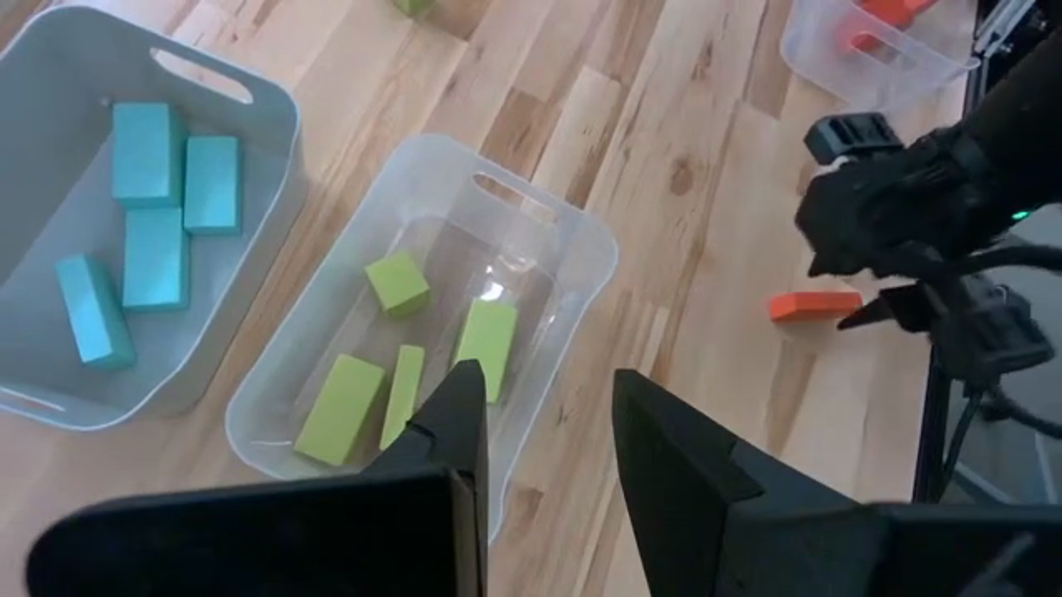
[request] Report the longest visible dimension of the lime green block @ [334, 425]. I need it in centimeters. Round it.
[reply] Around 6 cm long.
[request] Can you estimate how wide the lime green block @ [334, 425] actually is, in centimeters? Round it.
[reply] I'd put it at 3 cm.
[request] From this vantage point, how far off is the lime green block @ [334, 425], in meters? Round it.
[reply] Around 0.31 m.
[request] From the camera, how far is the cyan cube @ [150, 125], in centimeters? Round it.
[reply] 32 cm or so.
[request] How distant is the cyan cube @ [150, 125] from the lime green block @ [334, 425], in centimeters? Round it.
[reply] Best guess: 21 cm.
